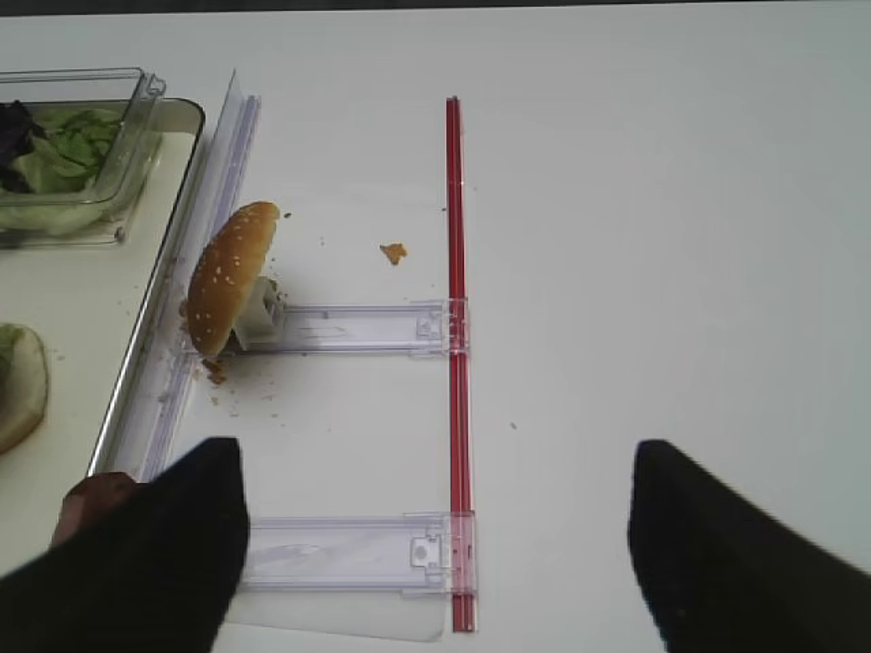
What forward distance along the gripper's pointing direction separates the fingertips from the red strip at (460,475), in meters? 0.195 m
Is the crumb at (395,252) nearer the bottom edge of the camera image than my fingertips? no
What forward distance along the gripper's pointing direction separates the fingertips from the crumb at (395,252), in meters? 0.330 m
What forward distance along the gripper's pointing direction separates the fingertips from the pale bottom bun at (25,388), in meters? 0.232 m
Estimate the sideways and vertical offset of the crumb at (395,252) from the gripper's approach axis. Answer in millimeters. left by 27 mm, down by 57 mm
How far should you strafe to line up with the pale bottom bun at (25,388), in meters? left by 0.228 m
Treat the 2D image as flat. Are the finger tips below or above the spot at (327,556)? above
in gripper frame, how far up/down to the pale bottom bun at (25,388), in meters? down by 0.105 m
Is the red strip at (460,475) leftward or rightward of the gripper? right
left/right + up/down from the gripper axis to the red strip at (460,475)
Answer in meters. right by 0.013 m, down by 0.139 m
